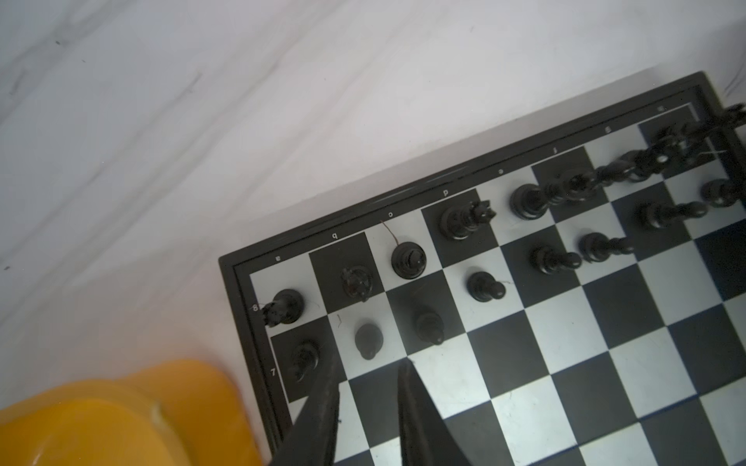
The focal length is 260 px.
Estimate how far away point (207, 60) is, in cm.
19.3
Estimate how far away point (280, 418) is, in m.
0.145
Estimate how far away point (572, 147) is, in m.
0.159
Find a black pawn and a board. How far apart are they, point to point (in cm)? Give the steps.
Black pawn: pixel (485, 288), depth ~ 13.9 cm
Board: pixel (591, 369), depth ~ 14.6 cm
Gap in the image plane ~ 7.6 cm
Depth gap = 14.6 - 13.9 = 0.7 cm
Straight-line distance = sqrt(gap in the image plane**2 + depth gap**2) = sqrt(7.6**2 + 0.7**2) = 7.6 cm
